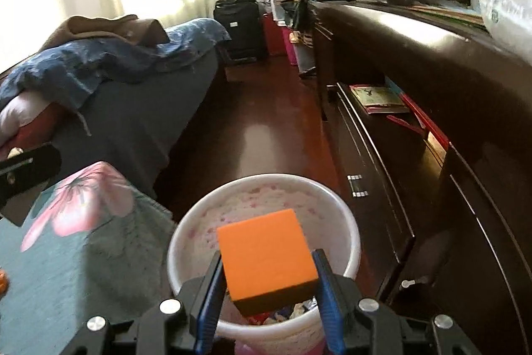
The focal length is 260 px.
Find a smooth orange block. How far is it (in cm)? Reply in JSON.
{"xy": [268, 264], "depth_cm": 9.7}
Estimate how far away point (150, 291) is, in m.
0.30
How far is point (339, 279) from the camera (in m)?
0.09
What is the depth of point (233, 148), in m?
1.25
